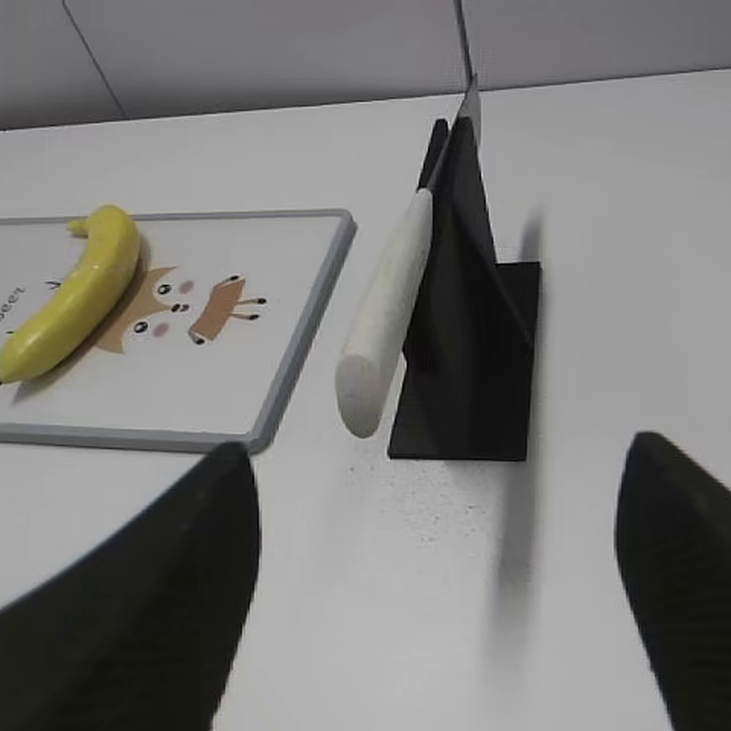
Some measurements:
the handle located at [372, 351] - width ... 0.8 in
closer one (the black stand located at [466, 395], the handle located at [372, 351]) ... the handle
